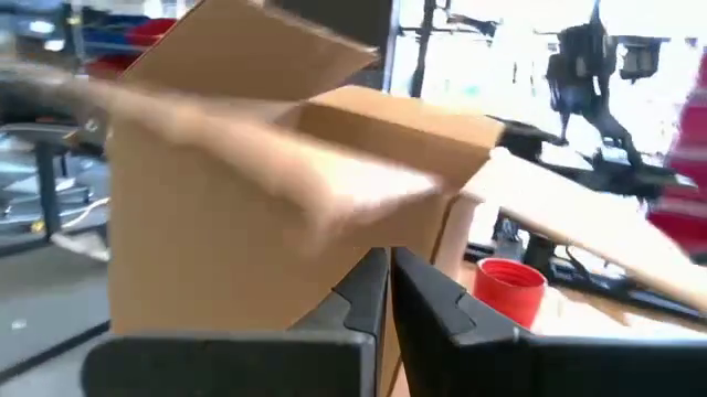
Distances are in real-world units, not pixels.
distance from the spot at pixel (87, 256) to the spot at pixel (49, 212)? 0.37 m
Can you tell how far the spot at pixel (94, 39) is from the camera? 3.70 m
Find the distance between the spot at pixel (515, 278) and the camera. 0.50 m
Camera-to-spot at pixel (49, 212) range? 2.08 m
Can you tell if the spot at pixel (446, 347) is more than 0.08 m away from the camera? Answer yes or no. no
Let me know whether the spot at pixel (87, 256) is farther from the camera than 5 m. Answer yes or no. no
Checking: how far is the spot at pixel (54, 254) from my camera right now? 2.01 m
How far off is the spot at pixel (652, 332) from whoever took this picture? 0.55 m
